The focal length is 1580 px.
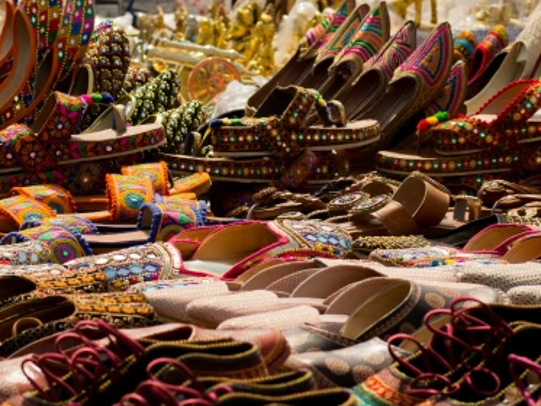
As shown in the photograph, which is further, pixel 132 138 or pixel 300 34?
pixel 300 34

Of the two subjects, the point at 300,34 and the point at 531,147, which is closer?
the point at 531,147

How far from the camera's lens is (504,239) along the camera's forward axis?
3.46 metres

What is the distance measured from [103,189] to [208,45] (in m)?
1.94

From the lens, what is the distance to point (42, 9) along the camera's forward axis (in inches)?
173

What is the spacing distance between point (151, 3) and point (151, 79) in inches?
128

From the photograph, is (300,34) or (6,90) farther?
(300,34)

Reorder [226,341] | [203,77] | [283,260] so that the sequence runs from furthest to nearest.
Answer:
[203,77], [283,260], [226,341]

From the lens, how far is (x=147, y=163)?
4.21m

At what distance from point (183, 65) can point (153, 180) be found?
5.44 ft

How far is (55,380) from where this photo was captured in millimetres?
2354

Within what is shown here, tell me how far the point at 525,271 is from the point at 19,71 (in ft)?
6.42

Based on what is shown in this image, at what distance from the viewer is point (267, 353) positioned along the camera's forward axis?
240 centimetres

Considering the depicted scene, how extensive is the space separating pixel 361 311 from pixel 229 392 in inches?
21.1

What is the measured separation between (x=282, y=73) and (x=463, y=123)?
2.39 feet

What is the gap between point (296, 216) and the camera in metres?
3.72

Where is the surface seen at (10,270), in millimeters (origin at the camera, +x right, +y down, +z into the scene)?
(-524, 136, 3190)

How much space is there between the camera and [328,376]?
96.4 inches

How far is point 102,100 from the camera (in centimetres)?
431

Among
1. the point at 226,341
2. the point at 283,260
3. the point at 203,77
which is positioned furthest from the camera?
the point at 203,77

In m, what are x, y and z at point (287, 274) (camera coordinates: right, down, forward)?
(0.03, 0.14, 3.08)

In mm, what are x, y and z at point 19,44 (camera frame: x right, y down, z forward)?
(-709, -449, 4453)

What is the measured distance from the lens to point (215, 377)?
232 cm
